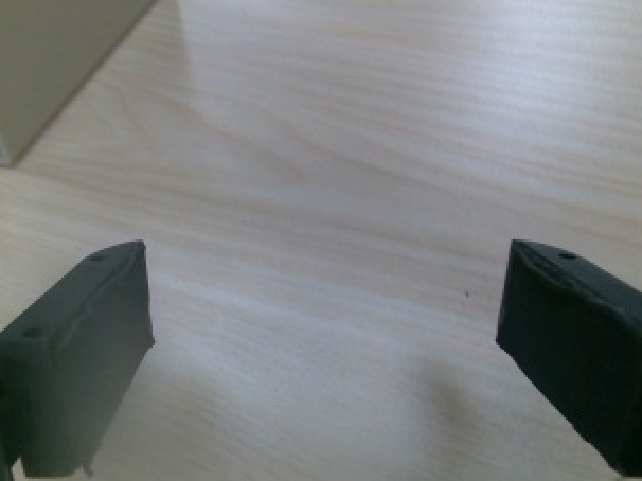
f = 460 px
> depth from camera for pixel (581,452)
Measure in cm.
It's about 11.8 cm away.
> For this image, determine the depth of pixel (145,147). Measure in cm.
The depth is 16.2 cm.
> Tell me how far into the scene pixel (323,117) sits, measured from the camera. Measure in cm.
That's 17.3 cm.
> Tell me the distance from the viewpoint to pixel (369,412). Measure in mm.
About 119 mm from the camera.
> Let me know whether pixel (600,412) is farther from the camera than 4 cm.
yep
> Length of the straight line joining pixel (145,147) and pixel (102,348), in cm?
Just about 10.4 cm.
